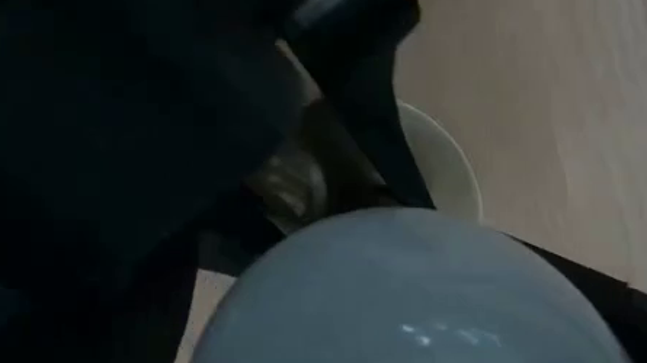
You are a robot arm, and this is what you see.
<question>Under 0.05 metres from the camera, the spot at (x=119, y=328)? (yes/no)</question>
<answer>no</answer>
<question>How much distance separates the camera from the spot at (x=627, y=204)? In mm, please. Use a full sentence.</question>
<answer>From where the picture was taken, the spot at (x=627, y=204) is about 194 millimetres away.</answer>
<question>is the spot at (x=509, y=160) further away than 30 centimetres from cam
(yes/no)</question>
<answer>no</answer>
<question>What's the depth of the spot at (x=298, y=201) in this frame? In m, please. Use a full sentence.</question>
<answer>The spot at (x=298, y=201) has a depth from the camera of 0.143 metres.</answer>
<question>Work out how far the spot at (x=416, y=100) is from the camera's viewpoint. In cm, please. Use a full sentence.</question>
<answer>The spot at (x=416, y=100) appears at a camera distance of 18.7 centimetres.</answer>
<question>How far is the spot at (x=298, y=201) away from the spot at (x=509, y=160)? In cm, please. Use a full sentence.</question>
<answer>The Euclidean distance from the spot at (x=298, y=201) to the spot at (x=509, y=160) measures 9.6 centimetres.</answer>
